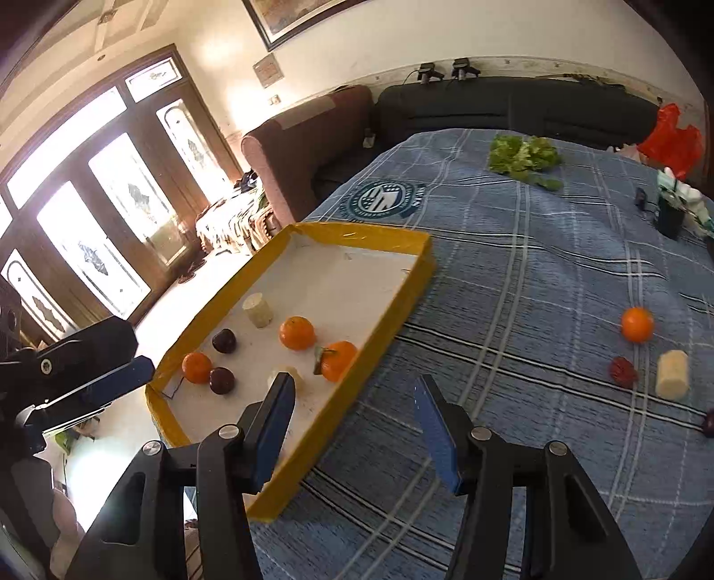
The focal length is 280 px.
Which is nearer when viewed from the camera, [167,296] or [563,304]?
[563,304]

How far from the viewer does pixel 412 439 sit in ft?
0.615

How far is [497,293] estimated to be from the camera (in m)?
0.247

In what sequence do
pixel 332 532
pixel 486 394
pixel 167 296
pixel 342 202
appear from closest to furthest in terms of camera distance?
pixel 332 532 < pixel 486 394 < pixel 342 202 < pixel 167 296

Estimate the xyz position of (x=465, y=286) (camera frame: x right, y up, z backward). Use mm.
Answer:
(116, 22, -266)

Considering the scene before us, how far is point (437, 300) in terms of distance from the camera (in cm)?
26.7

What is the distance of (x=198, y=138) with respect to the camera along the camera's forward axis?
2369 mm

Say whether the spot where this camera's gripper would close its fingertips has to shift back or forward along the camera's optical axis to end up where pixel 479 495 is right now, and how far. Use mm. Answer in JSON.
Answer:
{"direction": "back", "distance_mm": 79}

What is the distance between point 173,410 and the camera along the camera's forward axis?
26.4 cm

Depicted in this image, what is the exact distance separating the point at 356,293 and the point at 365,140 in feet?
4.948

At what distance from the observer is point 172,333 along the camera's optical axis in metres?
1.899

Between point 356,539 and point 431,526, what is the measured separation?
0.177 feet

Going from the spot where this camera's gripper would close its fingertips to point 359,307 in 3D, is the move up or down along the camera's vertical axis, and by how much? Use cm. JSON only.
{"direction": "up", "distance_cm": 3.7}

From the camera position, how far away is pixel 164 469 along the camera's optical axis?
0.054m

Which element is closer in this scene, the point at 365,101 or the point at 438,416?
the point at 438,416

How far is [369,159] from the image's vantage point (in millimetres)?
1329

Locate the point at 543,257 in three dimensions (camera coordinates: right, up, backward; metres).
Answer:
(0.208, 0.056, -0.244)

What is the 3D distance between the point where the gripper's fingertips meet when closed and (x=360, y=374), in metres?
0.083

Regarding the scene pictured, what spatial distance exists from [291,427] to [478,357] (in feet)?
0.568

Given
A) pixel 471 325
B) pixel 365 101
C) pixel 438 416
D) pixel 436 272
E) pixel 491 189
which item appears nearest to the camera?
pixel 438 416

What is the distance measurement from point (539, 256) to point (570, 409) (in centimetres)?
17.1

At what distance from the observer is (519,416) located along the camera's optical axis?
6.59 inches

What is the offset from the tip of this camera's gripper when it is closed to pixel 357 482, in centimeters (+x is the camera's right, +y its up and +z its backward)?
(0.2, -9.5, -4.7)

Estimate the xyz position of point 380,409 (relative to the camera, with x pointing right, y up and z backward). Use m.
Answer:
(0.023, -0.083, -0.213)

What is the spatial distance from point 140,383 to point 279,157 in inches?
53.26

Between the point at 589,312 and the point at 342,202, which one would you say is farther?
the point at 342,202

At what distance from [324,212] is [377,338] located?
319 mm
